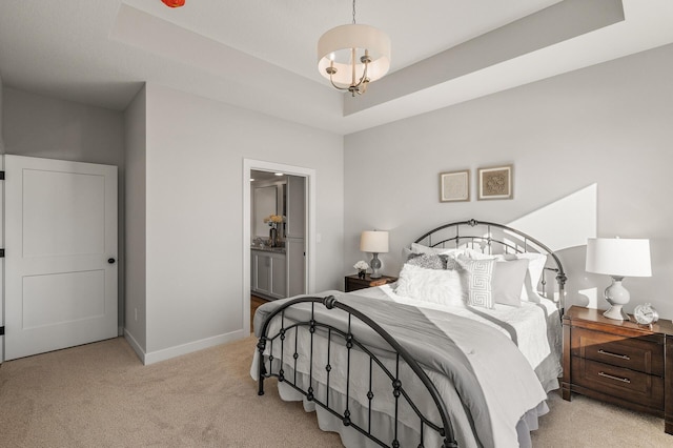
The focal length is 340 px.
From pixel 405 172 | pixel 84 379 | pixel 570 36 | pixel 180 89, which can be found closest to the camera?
pixel 570 36

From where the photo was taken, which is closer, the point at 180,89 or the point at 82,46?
the point at 82,46

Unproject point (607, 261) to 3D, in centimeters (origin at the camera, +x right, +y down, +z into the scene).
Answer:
(194, 27, 247)

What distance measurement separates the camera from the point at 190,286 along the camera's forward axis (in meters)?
3.58

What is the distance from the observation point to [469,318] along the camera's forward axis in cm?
245

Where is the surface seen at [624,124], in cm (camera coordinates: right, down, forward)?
(232, -80, 278)

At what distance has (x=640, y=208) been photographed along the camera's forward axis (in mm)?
2693

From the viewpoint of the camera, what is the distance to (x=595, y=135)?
2912 mm

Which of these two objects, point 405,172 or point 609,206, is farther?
point 405,172

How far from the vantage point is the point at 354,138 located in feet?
16.3

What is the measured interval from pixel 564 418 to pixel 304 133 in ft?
12.9

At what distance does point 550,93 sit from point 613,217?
1226 millimetres

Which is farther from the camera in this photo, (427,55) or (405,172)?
(405,172)

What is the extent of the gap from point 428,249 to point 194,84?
2.90 metres

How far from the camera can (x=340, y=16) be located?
2719 millimetres

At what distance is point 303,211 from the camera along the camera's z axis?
5.16 meters

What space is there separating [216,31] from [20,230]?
9.06 feet

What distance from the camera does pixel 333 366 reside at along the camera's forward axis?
2.12 meters

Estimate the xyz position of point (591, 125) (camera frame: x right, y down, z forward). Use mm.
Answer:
(2169, -836, 2934)

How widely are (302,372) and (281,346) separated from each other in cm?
29

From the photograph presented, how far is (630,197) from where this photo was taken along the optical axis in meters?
2.74

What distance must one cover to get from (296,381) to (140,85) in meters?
3.11

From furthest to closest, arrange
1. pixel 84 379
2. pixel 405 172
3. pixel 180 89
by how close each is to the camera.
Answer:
pixel 405 172, pixel 180 89, pixel 84 379
